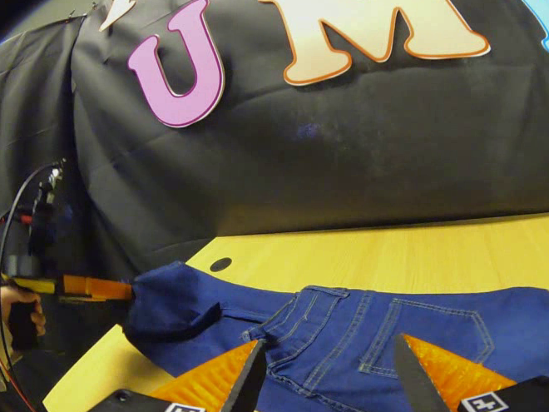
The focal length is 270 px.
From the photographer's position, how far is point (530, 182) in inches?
12.10

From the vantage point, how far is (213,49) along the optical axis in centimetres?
44.9

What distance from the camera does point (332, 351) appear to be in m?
0.229

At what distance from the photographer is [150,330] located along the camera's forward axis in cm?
32.6

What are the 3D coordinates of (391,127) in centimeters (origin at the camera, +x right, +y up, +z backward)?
(18.7, 15.3, -39.6)

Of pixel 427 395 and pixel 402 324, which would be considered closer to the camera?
pixel 427 395

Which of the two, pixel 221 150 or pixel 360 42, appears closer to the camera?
pixel 360 42

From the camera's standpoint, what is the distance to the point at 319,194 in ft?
1.706

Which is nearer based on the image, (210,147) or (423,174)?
(423,174)

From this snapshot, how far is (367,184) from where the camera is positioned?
1.527 ft

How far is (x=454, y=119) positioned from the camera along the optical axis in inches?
13.32

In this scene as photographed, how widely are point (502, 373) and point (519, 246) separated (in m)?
0.261

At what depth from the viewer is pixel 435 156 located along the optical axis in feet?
1.254

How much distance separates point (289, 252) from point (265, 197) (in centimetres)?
14.3

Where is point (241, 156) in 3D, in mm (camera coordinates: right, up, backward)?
(-70, 115, -545)

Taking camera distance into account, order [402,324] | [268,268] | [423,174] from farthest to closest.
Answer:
[268,268], [423,174], [402,324]

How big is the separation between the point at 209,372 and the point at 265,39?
0.537 metres

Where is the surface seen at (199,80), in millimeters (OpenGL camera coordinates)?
(-169, 298, -489)

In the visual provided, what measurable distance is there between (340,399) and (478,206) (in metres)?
0.432

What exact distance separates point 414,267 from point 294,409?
285mm

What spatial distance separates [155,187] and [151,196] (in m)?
0.042

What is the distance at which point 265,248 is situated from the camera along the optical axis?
0.582 metres

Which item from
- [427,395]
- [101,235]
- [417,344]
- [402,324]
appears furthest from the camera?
[101,235]
